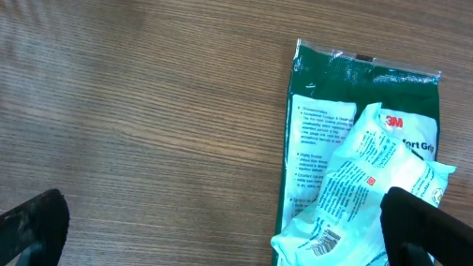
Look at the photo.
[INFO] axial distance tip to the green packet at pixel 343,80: 0.160m
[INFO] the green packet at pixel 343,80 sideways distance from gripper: 0.096m to the right
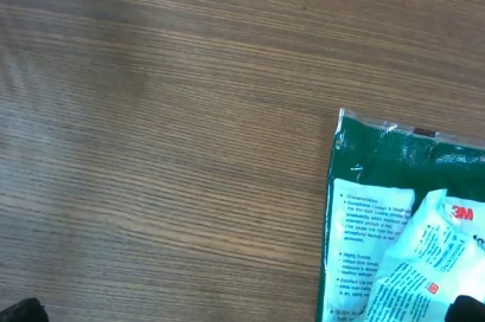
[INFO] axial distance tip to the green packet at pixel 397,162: 0.159m
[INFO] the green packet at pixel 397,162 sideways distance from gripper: 0.096m to the right
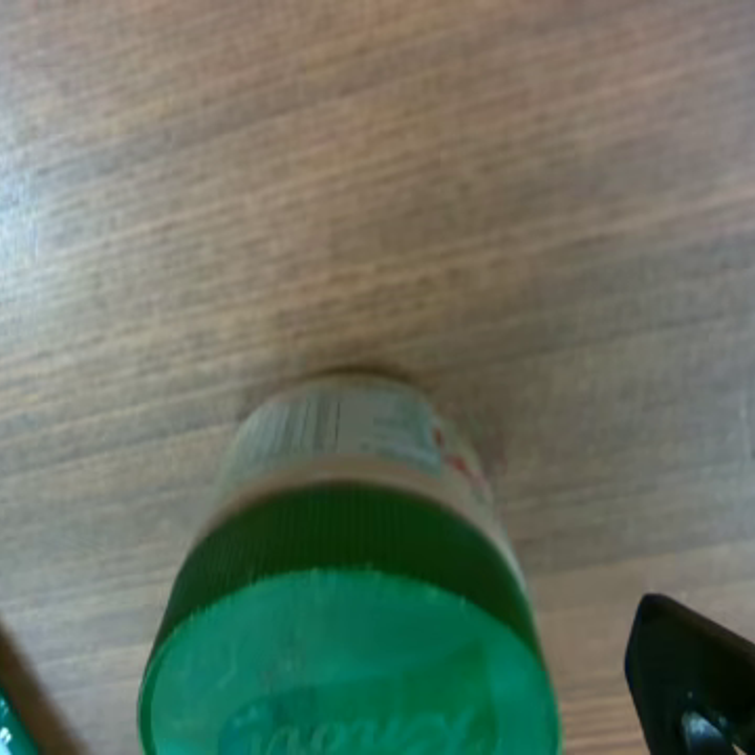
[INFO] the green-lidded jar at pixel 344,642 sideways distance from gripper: 0.006m to the right
